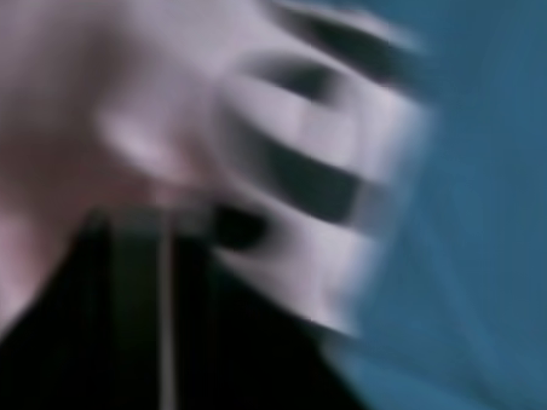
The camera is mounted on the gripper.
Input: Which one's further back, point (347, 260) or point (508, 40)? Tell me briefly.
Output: Farther: point (508, 40)
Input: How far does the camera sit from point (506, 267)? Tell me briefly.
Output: The camera is 253 mm from point (506, 267).
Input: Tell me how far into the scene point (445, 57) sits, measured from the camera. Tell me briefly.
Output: Depth: 267 mm.
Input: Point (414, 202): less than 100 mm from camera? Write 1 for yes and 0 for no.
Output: 0
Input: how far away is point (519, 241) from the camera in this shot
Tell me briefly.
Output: Close to 257 mm.
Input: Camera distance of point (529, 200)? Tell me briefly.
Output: Maybe 263 mm.
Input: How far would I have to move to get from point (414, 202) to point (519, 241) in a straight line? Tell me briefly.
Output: Straight line: 42 mm.
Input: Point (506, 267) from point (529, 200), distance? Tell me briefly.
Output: It comes to 28 mm.
